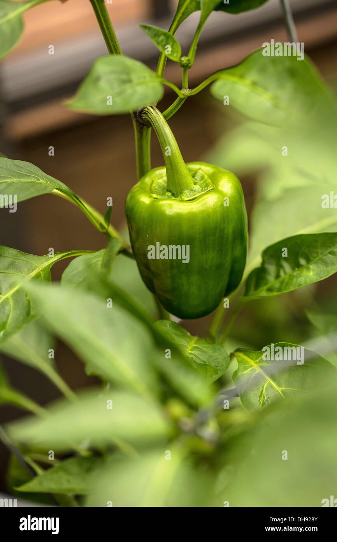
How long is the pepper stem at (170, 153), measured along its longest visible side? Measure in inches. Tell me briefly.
around 2.0 in
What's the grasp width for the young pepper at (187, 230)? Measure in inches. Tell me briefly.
Maybe 2.7 in.
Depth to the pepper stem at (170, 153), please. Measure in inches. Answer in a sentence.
I'd estimate 15.4 in.
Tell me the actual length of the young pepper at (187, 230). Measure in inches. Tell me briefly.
Somewhere around 4.9 in.
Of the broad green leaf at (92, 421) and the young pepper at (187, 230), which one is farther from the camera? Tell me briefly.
The young pepper.
